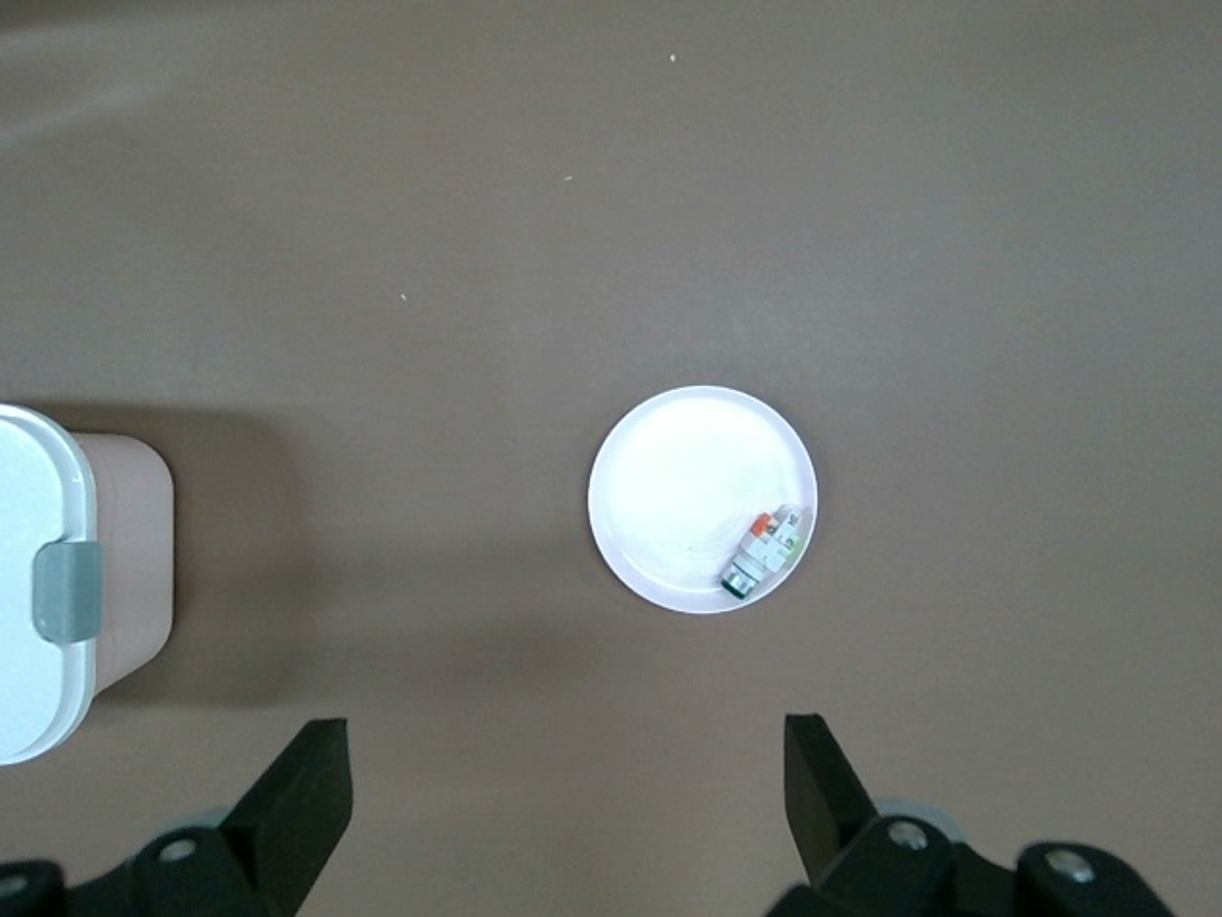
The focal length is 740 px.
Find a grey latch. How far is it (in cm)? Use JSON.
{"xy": [67, 587], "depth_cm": 46.9}
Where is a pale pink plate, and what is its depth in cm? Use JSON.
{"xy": [669, 507], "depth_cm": 61.3}
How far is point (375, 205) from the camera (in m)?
0.609
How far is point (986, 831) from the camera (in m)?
0.622
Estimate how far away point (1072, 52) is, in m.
0.591
